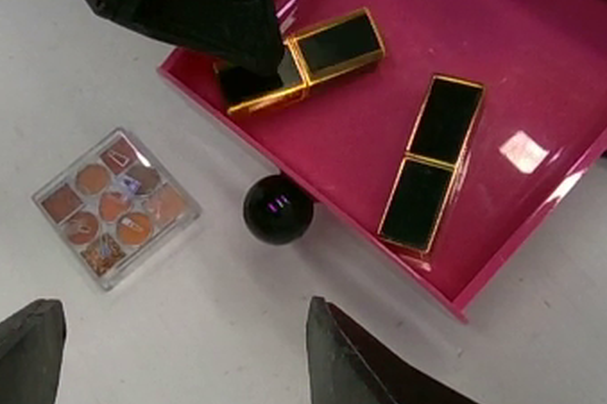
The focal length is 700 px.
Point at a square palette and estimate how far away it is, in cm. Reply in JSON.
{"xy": [115, 204], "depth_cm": 38.5}
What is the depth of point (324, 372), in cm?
13.1
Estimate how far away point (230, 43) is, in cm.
26.5
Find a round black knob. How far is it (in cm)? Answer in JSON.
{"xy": [278, 208], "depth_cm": 29.5}
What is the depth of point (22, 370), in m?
0.120
